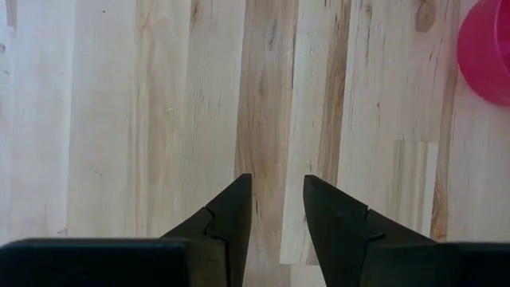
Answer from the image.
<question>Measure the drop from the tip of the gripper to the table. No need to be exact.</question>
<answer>roughly 0.11 meters</answer>
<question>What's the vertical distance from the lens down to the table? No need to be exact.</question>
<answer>roughly 0.21 meters</answer>
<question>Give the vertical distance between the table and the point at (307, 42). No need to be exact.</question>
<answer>roughly 0.00 meters</answer>
